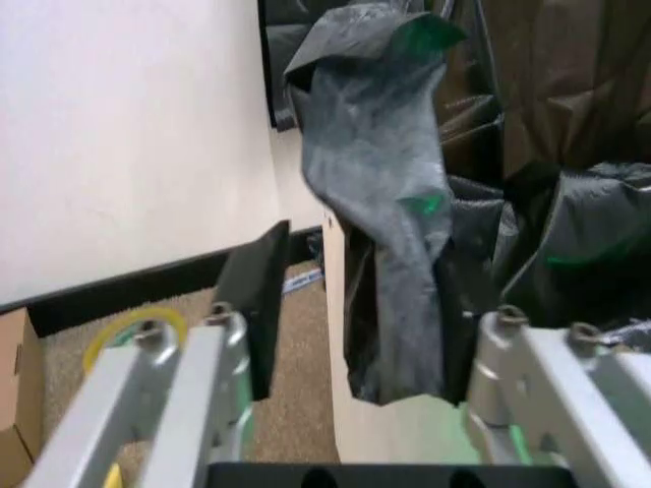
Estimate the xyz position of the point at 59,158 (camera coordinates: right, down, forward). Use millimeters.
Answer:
(-374, -96, 466)

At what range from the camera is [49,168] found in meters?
0.465

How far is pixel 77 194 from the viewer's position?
48.8 centimetres

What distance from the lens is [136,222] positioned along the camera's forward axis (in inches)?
20.97

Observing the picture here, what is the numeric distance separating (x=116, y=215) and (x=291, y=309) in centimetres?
30.1

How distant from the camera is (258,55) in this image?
1.747 feet

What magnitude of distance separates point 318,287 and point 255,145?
0.725ft

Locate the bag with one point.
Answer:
(387,234)

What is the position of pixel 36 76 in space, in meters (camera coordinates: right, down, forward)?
(-0.375, -0.168, 0.431)

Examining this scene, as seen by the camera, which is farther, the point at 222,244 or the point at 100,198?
the point at 222,244

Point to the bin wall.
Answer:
(402, 433)

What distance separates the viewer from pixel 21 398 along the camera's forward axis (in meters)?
0.380

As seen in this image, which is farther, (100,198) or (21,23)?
(100,198)

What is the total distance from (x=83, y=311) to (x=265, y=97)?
40.1cm

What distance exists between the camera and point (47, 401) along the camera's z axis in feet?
1.441

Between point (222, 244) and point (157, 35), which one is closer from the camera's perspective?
point (157, 35)

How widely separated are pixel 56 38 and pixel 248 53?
25.1cm

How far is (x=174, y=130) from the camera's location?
51.5 centimetres

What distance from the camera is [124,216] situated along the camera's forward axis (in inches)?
20.59
